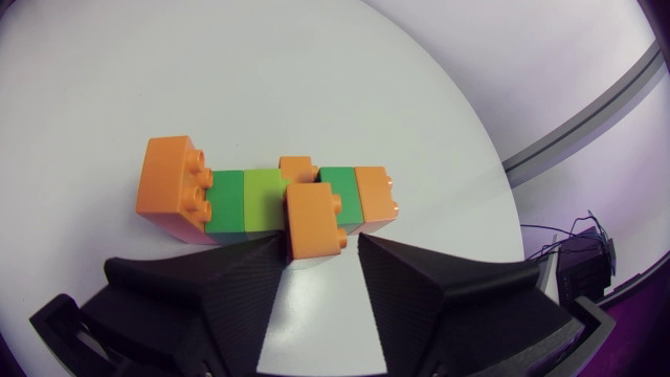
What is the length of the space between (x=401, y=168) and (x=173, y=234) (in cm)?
20.8

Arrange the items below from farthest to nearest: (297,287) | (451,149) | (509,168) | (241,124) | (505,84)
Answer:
1. (505,84)
2. (509,168)
3. (451,149)
4. (241,124)
5. (297,287)

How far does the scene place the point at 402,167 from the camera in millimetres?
236

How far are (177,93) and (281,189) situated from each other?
0.13 metres

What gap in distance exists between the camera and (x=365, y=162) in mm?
213

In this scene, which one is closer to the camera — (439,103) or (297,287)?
(297,287)

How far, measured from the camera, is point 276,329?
0.12 meters

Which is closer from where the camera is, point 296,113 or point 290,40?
point 296,113

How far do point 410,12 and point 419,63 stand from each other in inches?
7.57

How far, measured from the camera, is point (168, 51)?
16.3 cm

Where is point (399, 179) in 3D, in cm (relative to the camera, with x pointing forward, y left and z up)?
(22.6, -7.2, -0.3)

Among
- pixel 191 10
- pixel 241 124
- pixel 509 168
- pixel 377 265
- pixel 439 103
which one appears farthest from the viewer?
pixel 509 168

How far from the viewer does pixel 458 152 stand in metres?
0.32

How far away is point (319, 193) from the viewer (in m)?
0.13

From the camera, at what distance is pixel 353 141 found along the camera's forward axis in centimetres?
21.8

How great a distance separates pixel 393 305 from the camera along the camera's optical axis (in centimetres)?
8.3

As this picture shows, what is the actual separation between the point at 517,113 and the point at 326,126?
0.66m

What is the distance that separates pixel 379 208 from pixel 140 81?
0.682ft

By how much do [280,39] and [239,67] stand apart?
79mm

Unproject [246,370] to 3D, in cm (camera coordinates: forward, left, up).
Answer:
(7.3, 3.4, -8.3)

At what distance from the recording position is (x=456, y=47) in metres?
0.48

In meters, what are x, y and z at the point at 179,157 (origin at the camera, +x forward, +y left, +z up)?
(0.096, 0.069, 0.009)
